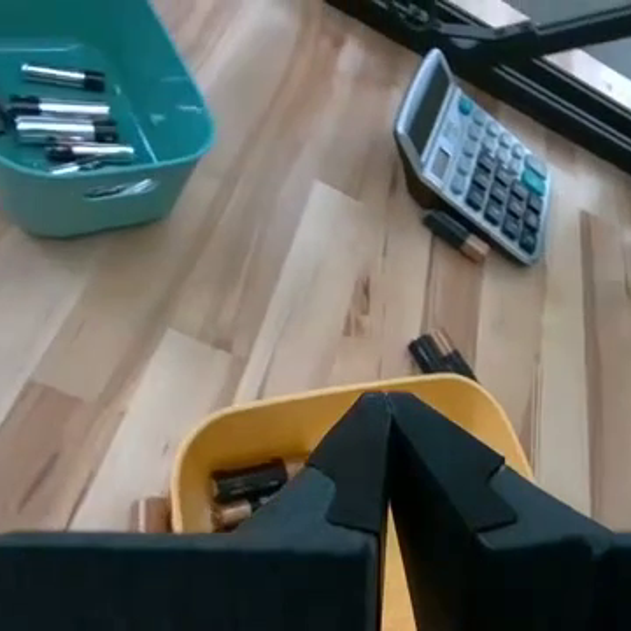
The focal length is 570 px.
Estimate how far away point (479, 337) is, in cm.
36.4
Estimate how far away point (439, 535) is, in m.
0.071
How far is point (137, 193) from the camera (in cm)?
27.0
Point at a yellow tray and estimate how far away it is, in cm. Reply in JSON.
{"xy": [276, 428], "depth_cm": 24.3}
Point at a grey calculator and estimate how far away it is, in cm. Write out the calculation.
Pixel: (479, 176)
Endpoints: (404, 100), (543, 246)
Size in the image = √((543 - 404)² + (246 - 100)²) = 202 px
Actual size ≈ 14.6 cm
Depth = focal length × actual size / size in the image = 570 × 14.6 / 202 = 41.2 cm
